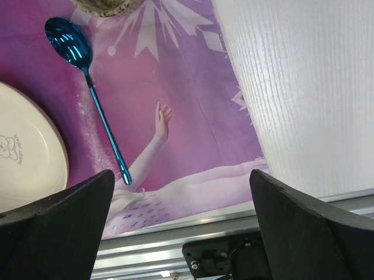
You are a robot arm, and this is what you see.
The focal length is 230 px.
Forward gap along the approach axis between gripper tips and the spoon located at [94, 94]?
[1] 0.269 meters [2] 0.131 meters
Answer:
[2]
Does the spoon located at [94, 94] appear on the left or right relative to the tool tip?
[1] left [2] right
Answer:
[1]
